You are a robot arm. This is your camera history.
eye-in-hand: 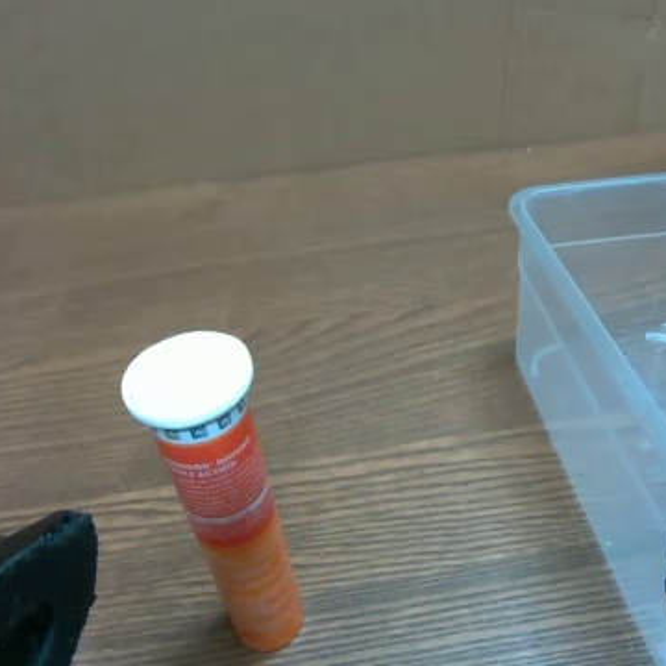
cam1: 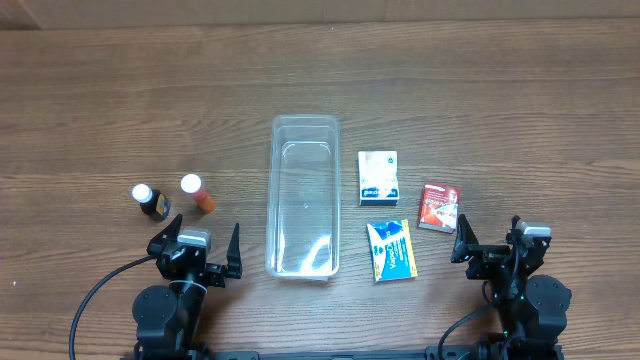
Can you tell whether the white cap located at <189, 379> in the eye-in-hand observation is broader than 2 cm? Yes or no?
yes
